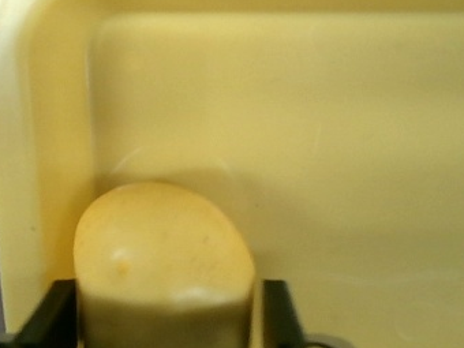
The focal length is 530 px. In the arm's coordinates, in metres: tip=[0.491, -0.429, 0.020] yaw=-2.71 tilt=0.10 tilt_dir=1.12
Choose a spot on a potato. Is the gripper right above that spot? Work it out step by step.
Potato: at (167, 254)
Spot straight below the gripper: (170, 329)
Error right in the image ≈ 0.001 m
Error up in the image ≈ 0.028 m
Image right, in the arm's axes = (cos(yaw), sin(yaw)) = (cos(-2.71), sin(-2.71)) = (-0.908, -0.418)
Image up, in the arm's axes = (-sin(yaw), cos(yaw)) = (0.418, -0.908)
Move = error right × image right + error up × image up = 0.001 × (-0.908, -0.418) + 0.028 × (0.418, -0.908) = (0.011, -0.026) m
Goal = tip + move = (0.491, -0.429) + (0.011, -0.026) = (0.502, -0.455) m
Distance to move = √(0.011² + (-0.026)²) = 0.028 m
Lined up (within 0.02 m)? 0.028 ≥ 0.02, so no
